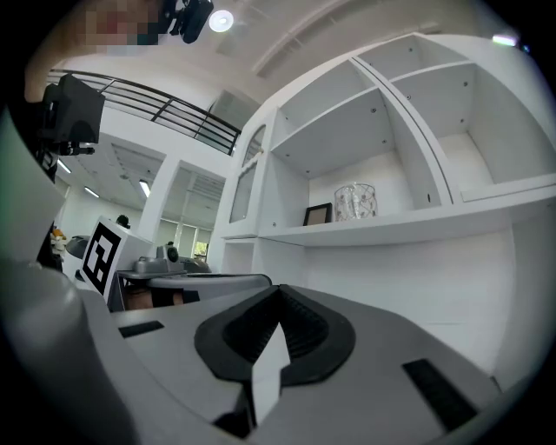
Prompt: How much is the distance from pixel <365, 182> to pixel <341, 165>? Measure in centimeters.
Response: 12.1

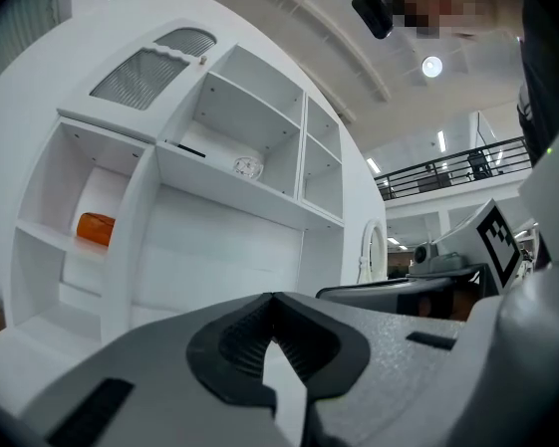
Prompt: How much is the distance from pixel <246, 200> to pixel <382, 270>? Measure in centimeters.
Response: 173.3

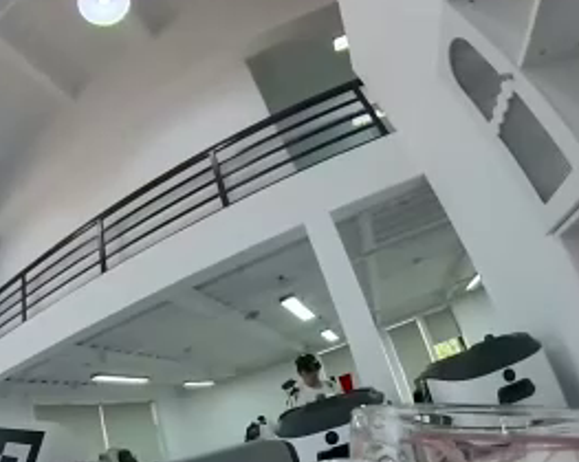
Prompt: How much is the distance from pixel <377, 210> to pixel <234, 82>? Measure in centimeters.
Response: 218.1

